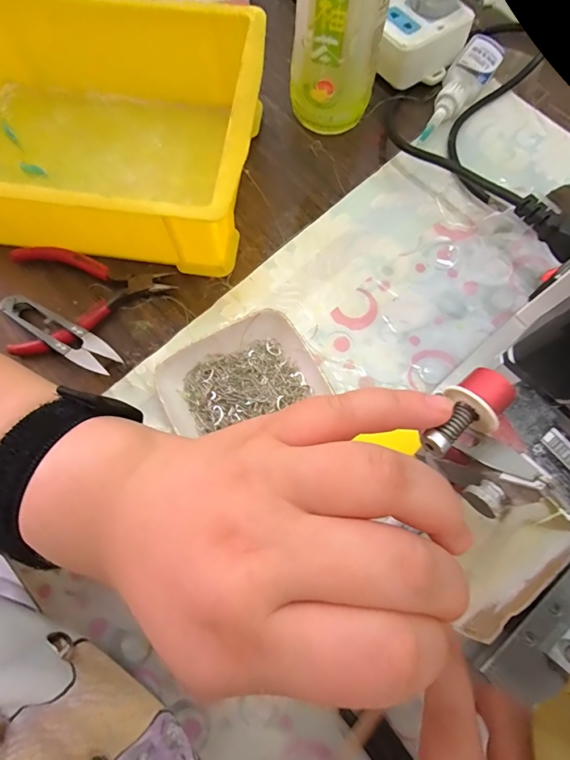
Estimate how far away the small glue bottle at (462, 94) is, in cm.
34.7
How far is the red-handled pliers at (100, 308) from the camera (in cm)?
29.5
